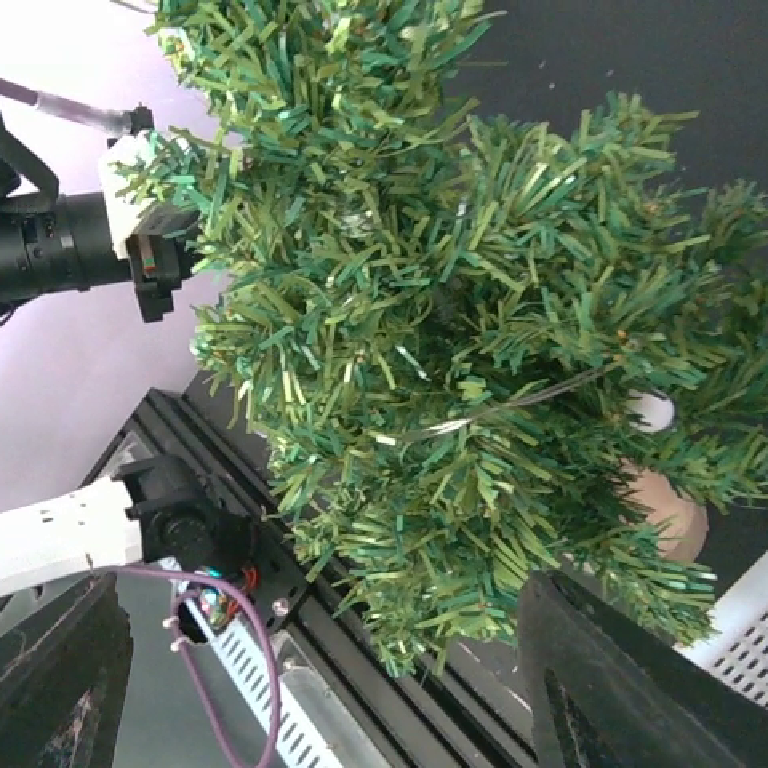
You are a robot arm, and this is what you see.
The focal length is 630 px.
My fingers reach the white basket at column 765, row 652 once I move nine inches right, seven inches down and six inches forward.
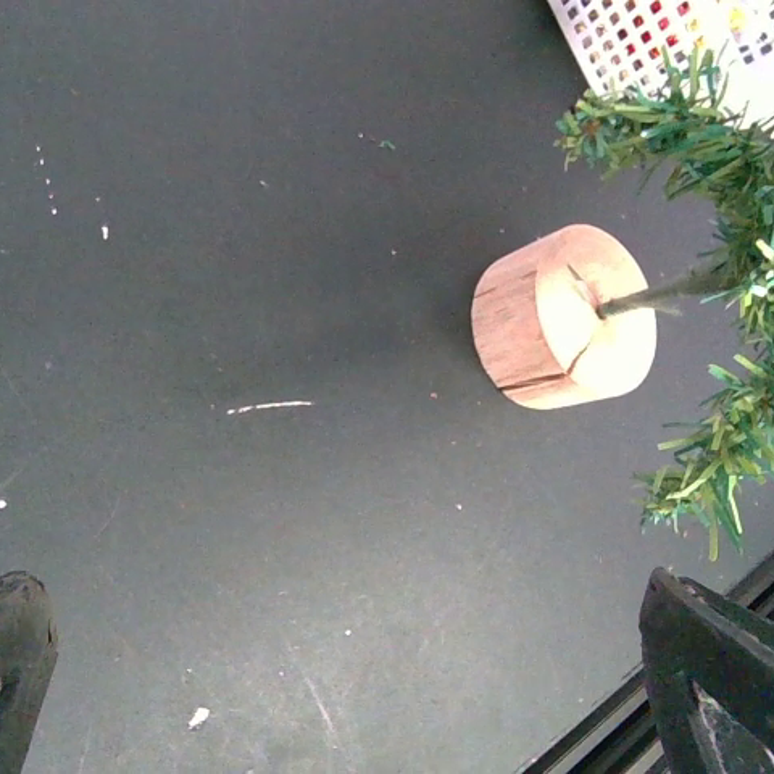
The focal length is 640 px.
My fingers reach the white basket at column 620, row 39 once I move seven inches right, four inches up and fifteen inches forward.
